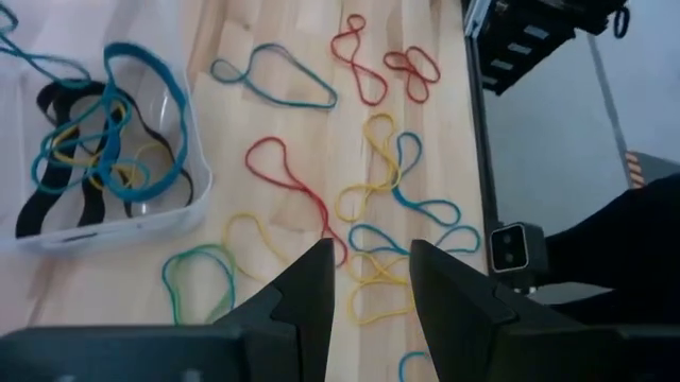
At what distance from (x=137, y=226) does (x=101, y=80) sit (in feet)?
0.463

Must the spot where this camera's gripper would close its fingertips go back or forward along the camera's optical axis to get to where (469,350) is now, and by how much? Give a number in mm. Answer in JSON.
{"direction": "back", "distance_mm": 41}

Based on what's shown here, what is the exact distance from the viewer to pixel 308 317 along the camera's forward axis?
6.4 cm

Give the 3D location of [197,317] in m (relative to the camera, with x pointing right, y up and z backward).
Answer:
(-0.111, -0.094, -0.261)

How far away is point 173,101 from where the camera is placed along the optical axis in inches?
12.23

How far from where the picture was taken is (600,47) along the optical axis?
2.153 meters

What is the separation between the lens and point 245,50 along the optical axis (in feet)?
1.176

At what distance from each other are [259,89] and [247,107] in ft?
0.084

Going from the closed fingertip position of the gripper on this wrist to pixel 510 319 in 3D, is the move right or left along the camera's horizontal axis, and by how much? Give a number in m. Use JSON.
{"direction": "right", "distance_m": 0.019}

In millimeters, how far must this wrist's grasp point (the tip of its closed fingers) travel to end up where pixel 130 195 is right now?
209

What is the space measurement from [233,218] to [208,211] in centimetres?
2.1

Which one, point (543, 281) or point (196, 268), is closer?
point (196, 268)

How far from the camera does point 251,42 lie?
0.364 metres

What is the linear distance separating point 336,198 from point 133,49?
0.739 feet

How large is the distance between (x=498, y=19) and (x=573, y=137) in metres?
1.525

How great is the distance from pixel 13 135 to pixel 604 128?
7.741 ft

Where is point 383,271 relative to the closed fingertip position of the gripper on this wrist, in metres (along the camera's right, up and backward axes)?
(0.027, -0.052, -0.209)

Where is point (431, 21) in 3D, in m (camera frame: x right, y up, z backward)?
(0.121, 0.235, -0.466)

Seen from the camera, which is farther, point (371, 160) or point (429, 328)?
point (371, 160)

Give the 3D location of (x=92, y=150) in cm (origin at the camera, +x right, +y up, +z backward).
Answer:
(-19.8, 3.5, -27.0)

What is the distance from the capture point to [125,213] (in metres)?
0.263

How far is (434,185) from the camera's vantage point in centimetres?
37.2

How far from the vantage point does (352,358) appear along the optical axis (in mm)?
285

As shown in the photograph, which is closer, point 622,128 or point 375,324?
point 375,324

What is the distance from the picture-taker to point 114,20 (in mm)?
323

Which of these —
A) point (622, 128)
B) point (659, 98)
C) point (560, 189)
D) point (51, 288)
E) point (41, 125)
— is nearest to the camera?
point (51, 288)

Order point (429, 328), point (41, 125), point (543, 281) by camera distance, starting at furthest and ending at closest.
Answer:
point (543, 281) > point (41, 125) > point (429, 328)
